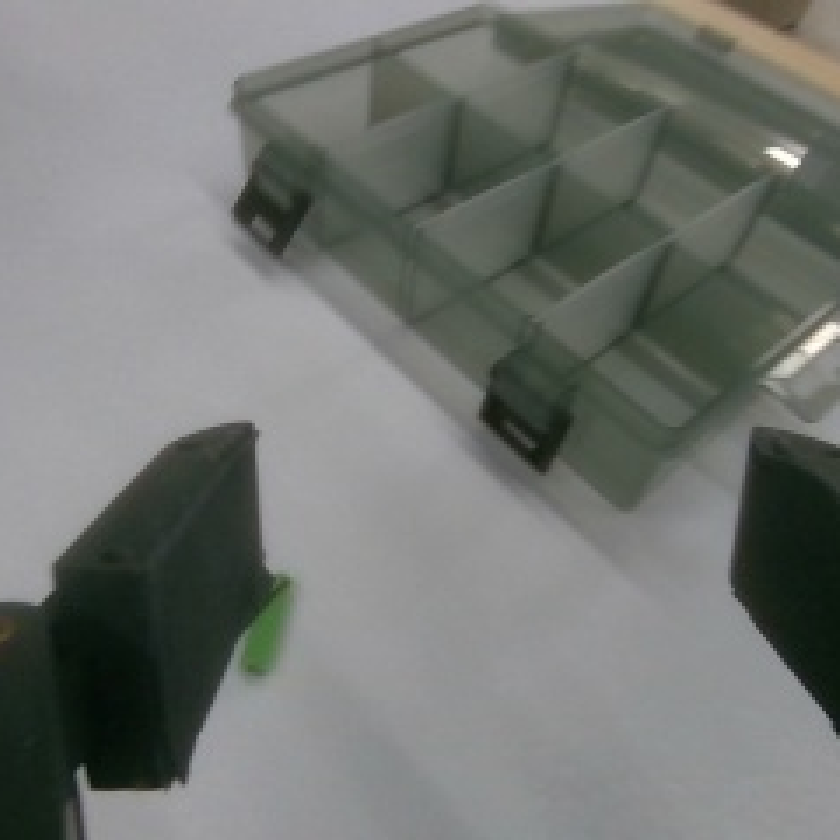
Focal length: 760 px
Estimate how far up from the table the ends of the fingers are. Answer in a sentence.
I'd estimate 9.2 cm.
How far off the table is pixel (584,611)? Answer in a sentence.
Its height is 0.0 cm.
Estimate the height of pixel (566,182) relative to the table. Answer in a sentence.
Its height is 3.7 cm.
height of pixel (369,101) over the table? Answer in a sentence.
It's 1.8 cm up.
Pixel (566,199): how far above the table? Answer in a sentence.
It's 3.0 cm up.
